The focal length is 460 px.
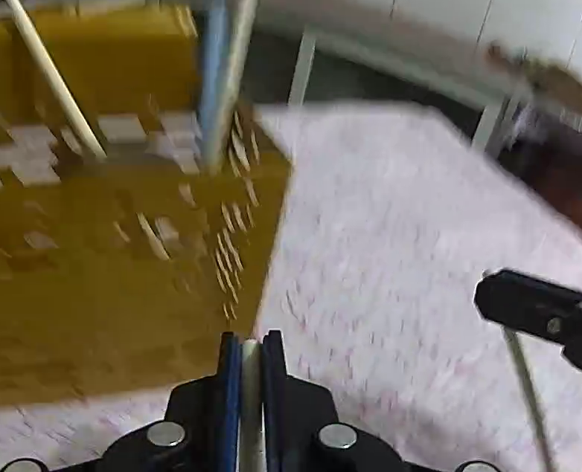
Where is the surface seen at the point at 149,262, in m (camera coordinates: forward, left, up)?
(0.162, 0.052, -0.010)

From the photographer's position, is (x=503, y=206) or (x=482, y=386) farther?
(x=503, y=206)

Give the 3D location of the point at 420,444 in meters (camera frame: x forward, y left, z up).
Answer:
(0.223, -0.071, -0.112)

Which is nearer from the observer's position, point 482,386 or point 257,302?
point 257,302

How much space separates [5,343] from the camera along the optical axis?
6.18 inches

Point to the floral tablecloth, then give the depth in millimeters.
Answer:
(400, 222), 383 millimeters

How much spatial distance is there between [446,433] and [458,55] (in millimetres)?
1086

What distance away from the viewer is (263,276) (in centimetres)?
19.5

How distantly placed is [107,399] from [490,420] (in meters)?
0.216

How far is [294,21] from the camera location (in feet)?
3.530

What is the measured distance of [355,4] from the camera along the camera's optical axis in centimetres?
138.6

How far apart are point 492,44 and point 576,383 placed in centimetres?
138.4

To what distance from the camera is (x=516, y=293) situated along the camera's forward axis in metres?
0.158

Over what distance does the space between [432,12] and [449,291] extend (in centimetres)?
142.0

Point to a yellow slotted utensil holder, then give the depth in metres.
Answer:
[87, 274], 0.153 metres

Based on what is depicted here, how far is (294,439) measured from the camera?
0.251ft

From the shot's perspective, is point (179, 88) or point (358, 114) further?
point (358, 114)

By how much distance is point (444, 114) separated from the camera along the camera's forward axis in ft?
3.455

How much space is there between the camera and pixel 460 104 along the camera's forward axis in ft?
3.330
